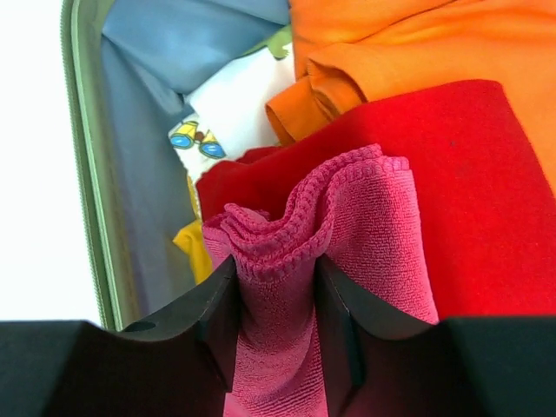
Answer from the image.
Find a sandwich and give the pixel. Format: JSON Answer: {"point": null}
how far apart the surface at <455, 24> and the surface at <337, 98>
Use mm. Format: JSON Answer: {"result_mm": 89}
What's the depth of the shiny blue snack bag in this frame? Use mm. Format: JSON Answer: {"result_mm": null}
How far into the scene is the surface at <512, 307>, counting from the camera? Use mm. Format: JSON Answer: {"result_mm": 136}
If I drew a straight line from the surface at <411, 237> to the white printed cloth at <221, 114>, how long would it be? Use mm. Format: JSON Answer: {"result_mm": 149}
